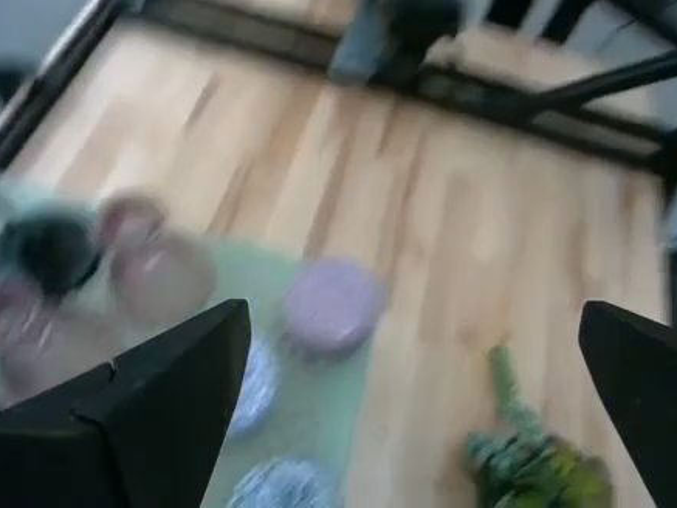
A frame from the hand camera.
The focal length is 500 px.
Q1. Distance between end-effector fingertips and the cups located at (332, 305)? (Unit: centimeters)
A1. approximately 20.7 cm

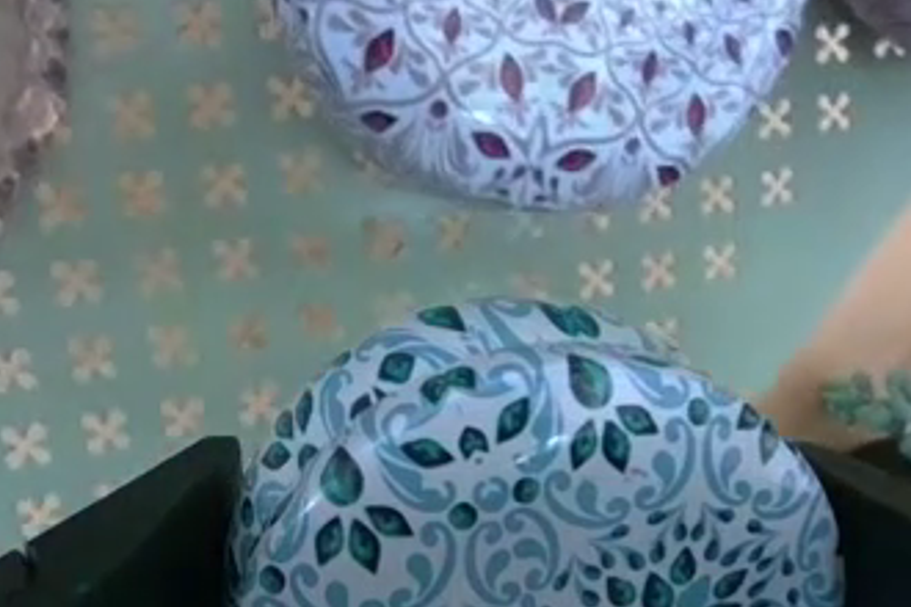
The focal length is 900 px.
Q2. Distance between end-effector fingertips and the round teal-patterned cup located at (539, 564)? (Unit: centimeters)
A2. approximately 3.0 cm

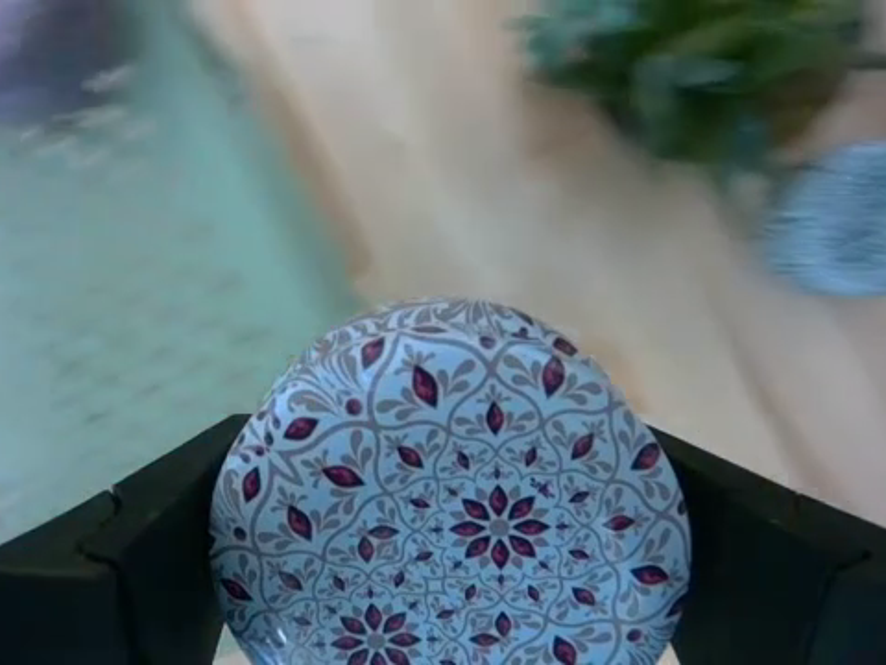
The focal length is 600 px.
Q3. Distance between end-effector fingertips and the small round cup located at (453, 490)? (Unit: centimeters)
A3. approximately 3.6 cm

